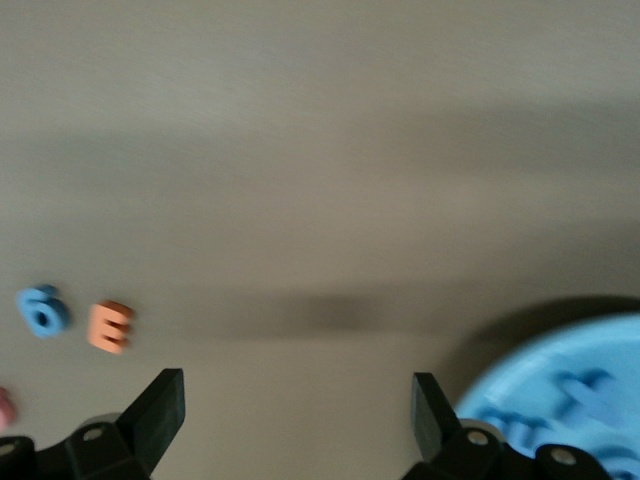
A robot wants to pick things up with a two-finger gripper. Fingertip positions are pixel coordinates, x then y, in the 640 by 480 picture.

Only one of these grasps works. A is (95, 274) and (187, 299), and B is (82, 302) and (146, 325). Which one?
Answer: B

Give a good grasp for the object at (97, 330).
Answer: [[82, 313], [143, 336]]

